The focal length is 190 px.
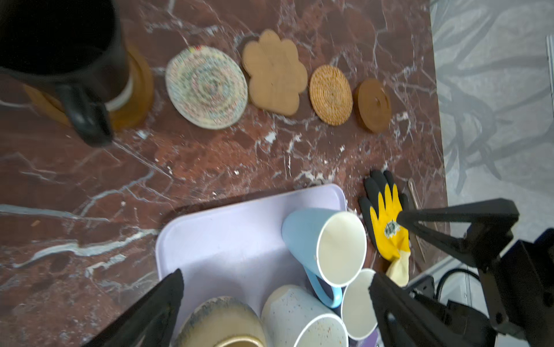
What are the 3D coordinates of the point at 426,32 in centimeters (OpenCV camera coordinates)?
(42.7, -37.2, 55.2)

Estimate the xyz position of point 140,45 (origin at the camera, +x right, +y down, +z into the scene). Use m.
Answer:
(-0.166, -0.145, 0.238)

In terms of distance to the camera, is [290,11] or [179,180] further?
[290,11]

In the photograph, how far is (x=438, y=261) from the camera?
1.751ft

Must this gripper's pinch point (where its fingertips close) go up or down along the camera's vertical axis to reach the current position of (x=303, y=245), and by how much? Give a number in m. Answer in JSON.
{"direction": "down", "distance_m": 0.034}

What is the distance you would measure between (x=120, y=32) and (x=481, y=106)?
80.7 cm

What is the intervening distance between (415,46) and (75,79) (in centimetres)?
69.9

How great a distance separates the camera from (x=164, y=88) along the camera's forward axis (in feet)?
0.82

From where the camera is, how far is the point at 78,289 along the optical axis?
0.675 ft

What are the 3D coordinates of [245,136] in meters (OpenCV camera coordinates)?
(-0.047, -0.052, 0.297)

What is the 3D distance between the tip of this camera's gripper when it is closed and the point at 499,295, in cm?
18.8

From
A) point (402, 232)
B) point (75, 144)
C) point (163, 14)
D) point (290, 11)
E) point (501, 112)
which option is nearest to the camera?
point (75, 144)

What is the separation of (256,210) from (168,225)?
11.8cm

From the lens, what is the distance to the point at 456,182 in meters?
0.61

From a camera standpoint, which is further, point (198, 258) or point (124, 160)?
point (198, 258)

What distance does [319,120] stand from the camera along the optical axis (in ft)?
1.19

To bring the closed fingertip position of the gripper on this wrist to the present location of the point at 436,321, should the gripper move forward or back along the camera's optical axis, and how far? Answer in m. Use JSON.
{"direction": "back", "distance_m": 0.030}

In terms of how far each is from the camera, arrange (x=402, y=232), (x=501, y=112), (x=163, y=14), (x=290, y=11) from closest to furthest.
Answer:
(x=163, y=14)
(x=290, y=11)
(x=402, y=232)
(x=501, y=112)

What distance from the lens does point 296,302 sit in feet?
0.83

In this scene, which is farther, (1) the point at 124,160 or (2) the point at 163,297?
(1) the point at 124,160

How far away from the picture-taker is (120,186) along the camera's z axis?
0.738ft

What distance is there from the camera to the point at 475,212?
158 millimetres

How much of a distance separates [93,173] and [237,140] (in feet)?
0.55

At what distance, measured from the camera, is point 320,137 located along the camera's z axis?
363 mm

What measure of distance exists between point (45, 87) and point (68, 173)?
0.11 metres

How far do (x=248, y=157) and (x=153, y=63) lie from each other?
0.16 meters

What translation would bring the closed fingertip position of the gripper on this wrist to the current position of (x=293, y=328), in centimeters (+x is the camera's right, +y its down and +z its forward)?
(2.0, 11.7, 13.1)
